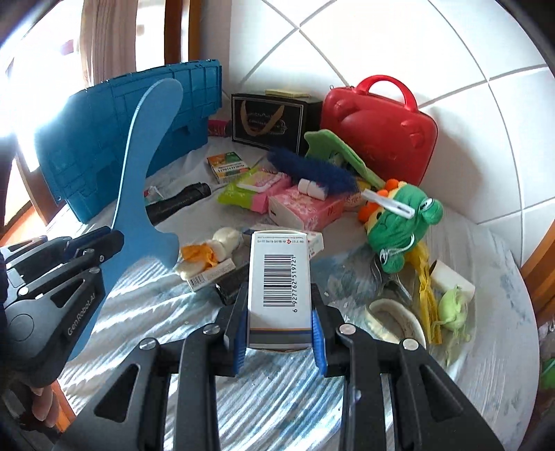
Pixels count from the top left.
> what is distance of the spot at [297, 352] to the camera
~9.1 in
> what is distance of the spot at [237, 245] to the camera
~12.4 in
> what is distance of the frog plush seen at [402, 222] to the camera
~10.0 in
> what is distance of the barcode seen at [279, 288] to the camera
~4.0 in
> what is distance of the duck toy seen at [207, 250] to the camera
~11.6 in
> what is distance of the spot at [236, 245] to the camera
~12.4 in
